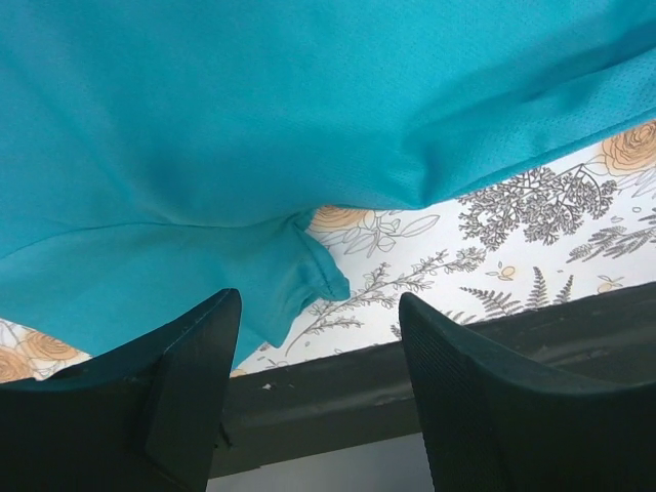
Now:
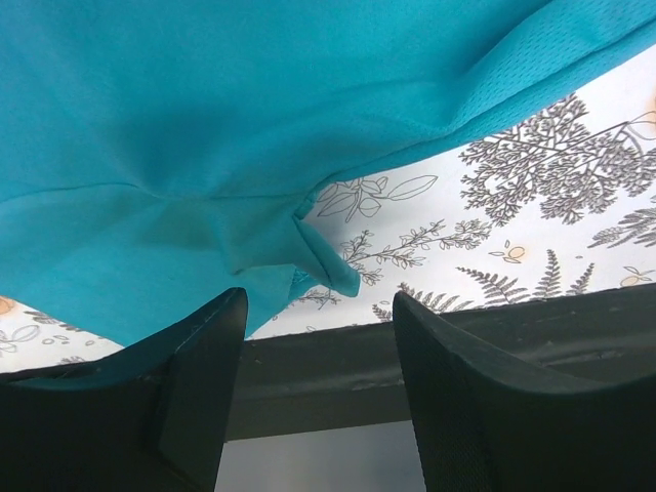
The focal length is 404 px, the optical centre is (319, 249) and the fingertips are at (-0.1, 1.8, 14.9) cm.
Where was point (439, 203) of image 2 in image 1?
[442, 236]
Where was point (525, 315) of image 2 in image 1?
[521, 324]
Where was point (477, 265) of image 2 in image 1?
[476, 285]
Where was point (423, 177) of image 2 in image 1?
[428, 217]
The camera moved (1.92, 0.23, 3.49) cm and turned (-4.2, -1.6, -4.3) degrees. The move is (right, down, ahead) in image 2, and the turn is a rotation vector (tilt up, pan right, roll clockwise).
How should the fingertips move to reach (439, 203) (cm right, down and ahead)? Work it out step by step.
Match in image 1: (442, 236)
Lens distortion: small
Without the rotation = (442, 236) rotated by (4.2, 1.6, 4.3) degrees = (457, 216)
Shift in x = 457 - 439 = 18 px
Pixels from centre = 457 - 319 = 138 px
Depth = (focal length * move right - pixels from centre * move ahead) / shift = (404 * 1.92 - 138 * 3.49) / 18 = (775.68 - 481.62) / 18 = 294.06 / 18 = 16.3 cm
Right of the camera = (x - centre x) * depth / focal length = (439 - 319) * 16.3 / 404 = 4.8 cm
Down from the camera = (y - centre y) * depth / focal length = (203 - 249) * 16.3 / 404 = -1.9 cm
Offset = (right, down, depth) - fingertips = (4.8, -1.9, 16.3) - (-0.1, 1.8, 14.9) = (4.9, -3.7, 1.4) cm
If I closed now, would that point be between the fingertips? no
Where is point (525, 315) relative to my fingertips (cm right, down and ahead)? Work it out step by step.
Match in image 1: (521, 324)
Lens distortion: small
Without the rotation = (521, 324) rotated by (4.2, 1.6, 4.3) degrees = (528, 310)
Shift in y = 310 - 315 = -5 px, too small to triangulate
Depth: about 22.2 cm
Right of the camera = (x - centre x) * depth / focal length = (525 - 319) * 22.2 / 404 = 11.3 cm
Down from the camera = (y - centre y) * depth / focal length = (315 - 249) * 22.2 / 404 = 3.6 cm
Offset = (right, down, depth) - fingertips = (11.3, 3.6, 22.2) - (-0.1, 1.8, 14.9) = (11.4, 1.8, 7.3) cm
If I closed now, would that point be between the fingertips? no
